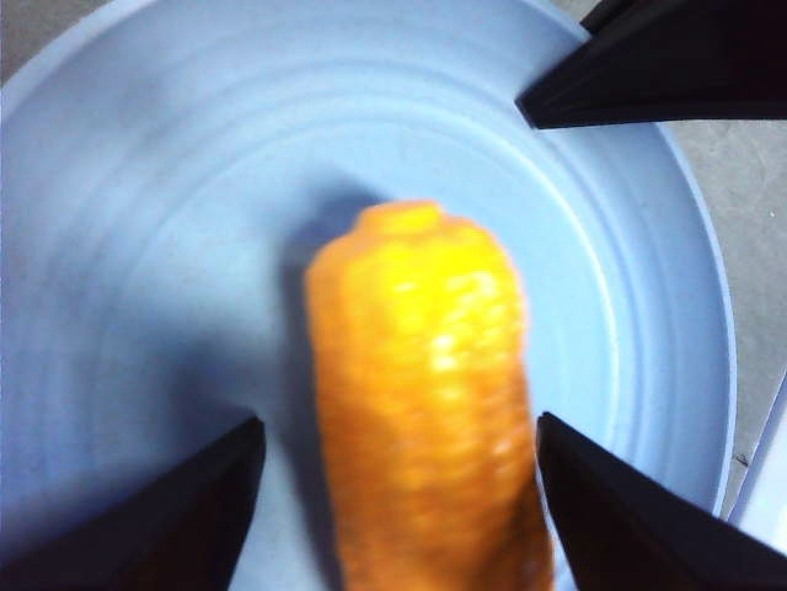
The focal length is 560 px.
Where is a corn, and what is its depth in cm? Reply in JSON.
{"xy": [413, 296], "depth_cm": 10.4}
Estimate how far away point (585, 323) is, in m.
0.181
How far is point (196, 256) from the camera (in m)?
0.125
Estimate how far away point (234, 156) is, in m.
0.127
